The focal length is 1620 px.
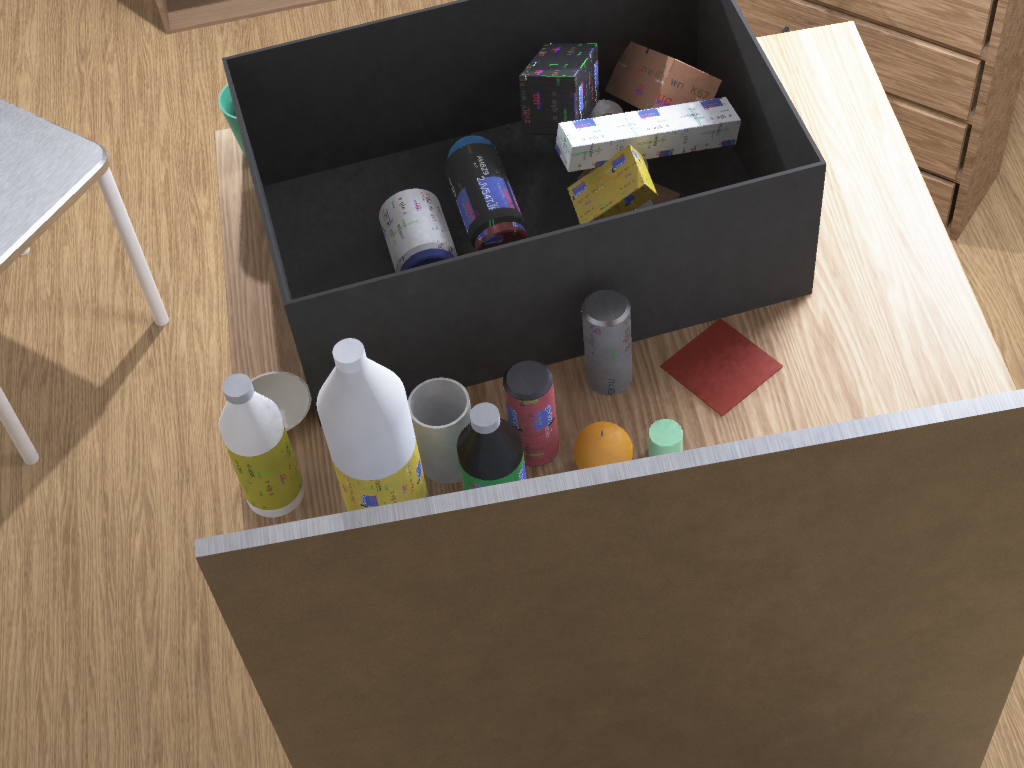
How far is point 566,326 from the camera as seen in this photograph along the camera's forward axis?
1838 millimetres

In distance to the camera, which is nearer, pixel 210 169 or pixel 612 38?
pixel 612 38

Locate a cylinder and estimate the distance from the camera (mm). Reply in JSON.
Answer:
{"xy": [664, 437], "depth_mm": 1760}

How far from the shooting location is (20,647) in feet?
9.155

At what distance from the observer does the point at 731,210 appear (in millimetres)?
1759

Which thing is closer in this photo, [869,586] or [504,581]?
[504,581]

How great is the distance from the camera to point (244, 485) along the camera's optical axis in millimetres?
1751

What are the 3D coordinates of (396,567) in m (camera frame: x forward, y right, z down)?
(1.585, -0.113, 0.180)

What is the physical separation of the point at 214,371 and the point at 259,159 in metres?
1.128

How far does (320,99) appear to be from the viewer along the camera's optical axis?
2002mm

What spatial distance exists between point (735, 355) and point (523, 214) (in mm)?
340

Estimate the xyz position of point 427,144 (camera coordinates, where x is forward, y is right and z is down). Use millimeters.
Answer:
(2111, -110, -313)

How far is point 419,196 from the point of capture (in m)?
1.955

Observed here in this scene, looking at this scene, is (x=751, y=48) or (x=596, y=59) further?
(x=596, y=59)

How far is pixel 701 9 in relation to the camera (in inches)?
80.37

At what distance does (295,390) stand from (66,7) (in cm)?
226.4

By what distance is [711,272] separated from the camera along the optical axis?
1.834 m

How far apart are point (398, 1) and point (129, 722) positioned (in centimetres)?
181.5

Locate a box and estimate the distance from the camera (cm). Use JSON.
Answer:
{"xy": [613, 187], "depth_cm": 185.2}
